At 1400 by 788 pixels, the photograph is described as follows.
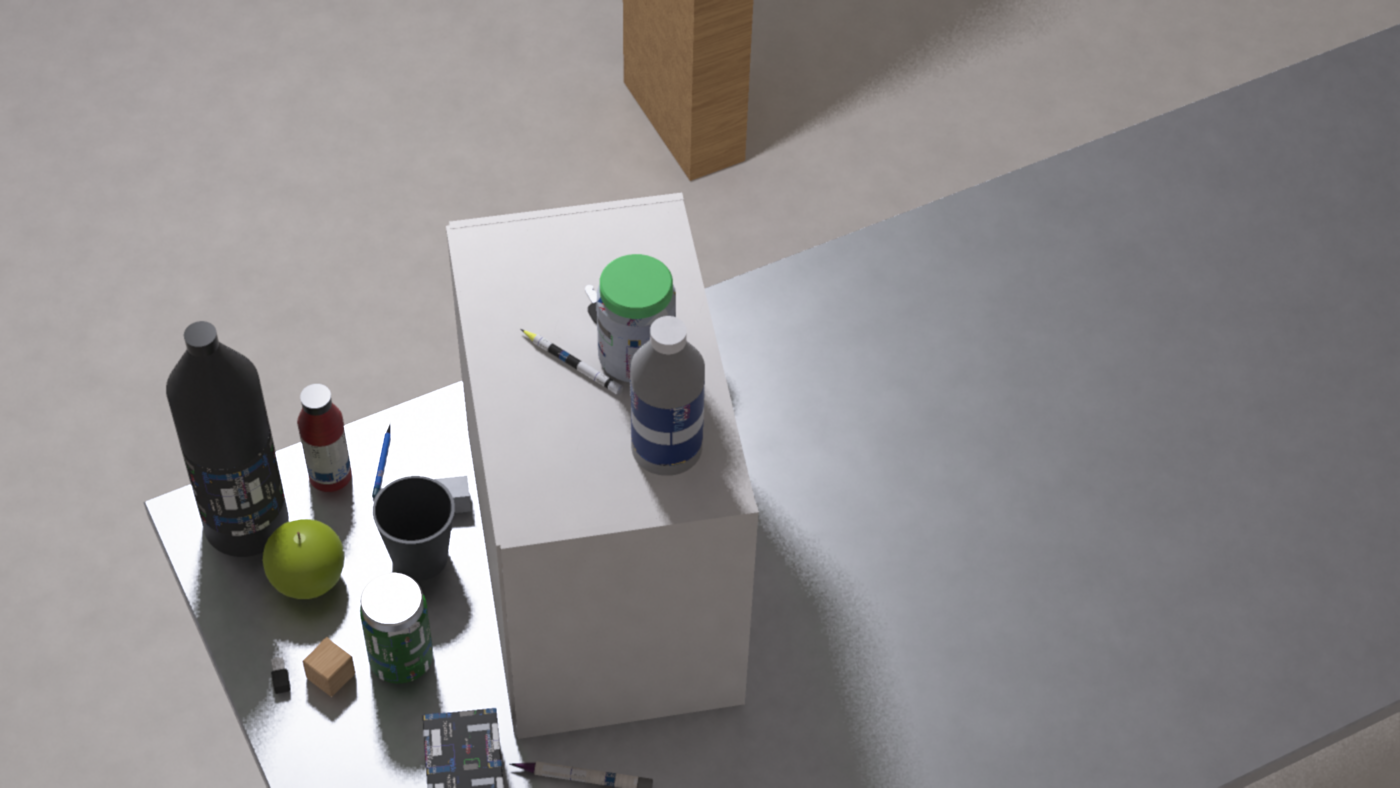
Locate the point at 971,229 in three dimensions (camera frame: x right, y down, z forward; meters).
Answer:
(0.309, -0.187, 2.646)

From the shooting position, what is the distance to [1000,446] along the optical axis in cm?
246.4

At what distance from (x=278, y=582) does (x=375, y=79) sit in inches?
73.02

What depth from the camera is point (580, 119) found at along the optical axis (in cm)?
394.6

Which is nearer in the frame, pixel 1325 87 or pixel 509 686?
pixel 509 686

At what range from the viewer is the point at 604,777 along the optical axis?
86.93 inches

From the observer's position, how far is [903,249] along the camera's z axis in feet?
8.615

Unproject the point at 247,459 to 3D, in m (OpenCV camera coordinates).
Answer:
(-0.437, 0.063, 2.241)

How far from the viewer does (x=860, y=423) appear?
247.9 centimetres

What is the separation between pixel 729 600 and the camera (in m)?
2.111

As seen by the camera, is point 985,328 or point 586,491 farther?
point 985,328

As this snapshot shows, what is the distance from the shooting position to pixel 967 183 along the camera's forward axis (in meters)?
3.876

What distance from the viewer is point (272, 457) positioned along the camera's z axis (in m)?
2.287

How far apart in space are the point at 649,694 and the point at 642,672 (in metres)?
0.044

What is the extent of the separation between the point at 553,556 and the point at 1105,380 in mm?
785

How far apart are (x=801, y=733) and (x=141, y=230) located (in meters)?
1.922

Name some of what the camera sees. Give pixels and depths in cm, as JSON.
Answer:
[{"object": "pen", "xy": [381, 462], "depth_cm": 242.7}, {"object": "bottle", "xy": [667, 400], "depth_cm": 193.6}]

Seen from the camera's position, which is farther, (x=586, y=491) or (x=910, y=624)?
(x=910, y=624)
